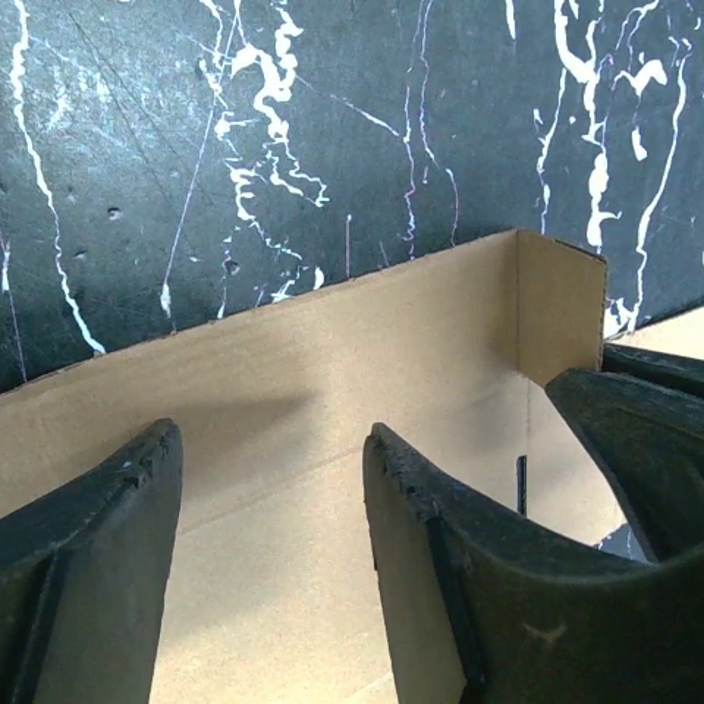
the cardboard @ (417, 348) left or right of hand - right
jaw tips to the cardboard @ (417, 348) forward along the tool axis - 3 centimeters
